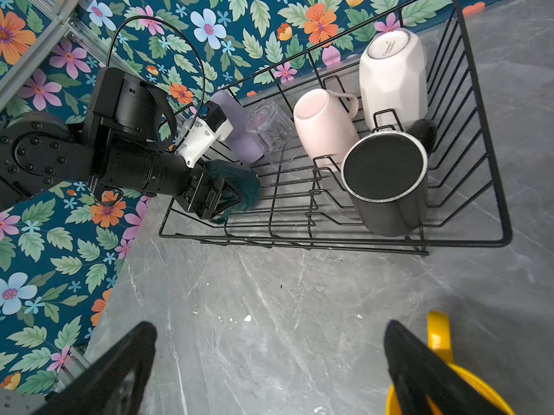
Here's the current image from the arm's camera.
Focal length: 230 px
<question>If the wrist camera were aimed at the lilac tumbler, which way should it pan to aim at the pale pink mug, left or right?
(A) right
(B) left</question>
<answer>(A)</answer>
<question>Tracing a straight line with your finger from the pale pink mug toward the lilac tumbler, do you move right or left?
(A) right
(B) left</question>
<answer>(B)</answer>
